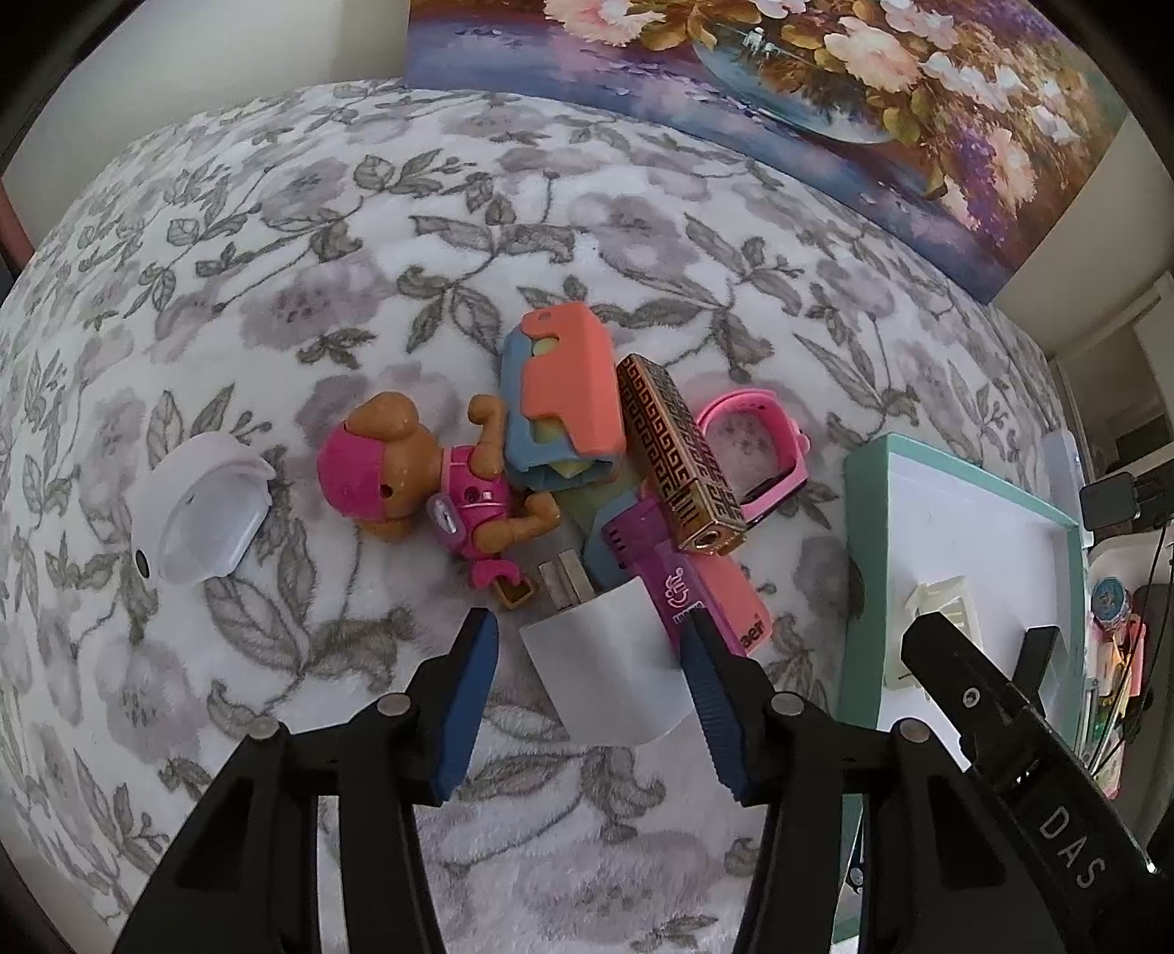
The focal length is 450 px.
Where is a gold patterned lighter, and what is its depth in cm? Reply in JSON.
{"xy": [674, 455], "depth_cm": 13.9}
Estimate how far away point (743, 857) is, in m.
0.134
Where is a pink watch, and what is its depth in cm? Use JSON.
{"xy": [760, 402], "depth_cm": 18.1}
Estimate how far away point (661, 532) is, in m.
0.135
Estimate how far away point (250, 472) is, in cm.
12.5
